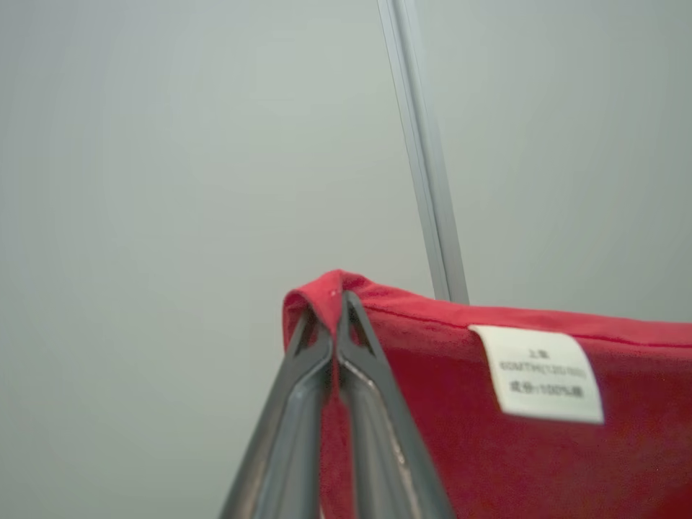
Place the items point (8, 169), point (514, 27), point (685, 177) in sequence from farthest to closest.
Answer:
point (685, 177) > point (514, 27) > point (8, 169)

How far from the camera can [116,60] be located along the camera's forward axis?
568mm

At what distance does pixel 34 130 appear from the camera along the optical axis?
0.546 meters

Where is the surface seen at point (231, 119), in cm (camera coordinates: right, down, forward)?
(-19.4, -23.8, 60.4)

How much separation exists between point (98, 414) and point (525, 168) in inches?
35.49

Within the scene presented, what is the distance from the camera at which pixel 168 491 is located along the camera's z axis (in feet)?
1.932

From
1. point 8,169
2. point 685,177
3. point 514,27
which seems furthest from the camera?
point 685,177

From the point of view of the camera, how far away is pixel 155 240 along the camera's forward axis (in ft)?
1.918

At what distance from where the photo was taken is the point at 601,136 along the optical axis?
0.724m

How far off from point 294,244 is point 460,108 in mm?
406

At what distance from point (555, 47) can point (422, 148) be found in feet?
1.146

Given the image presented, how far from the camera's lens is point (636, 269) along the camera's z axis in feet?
2.464

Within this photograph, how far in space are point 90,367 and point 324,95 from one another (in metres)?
0.615

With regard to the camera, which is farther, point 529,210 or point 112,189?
point 529,210

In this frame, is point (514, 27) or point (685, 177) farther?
point (685, 177)

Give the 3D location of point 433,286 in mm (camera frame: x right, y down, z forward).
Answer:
(168, 52, 678)

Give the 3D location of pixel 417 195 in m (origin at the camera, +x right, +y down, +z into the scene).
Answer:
(0.133, -0.119, 0.667)

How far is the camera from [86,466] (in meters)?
0.564

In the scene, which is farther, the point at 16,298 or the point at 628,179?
the point at 628,179

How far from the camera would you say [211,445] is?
60.3cm

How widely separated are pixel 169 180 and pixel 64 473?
533mm

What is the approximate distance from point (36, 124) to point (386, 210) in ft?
1.946

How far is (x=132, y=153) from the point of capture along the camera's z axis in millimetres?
576
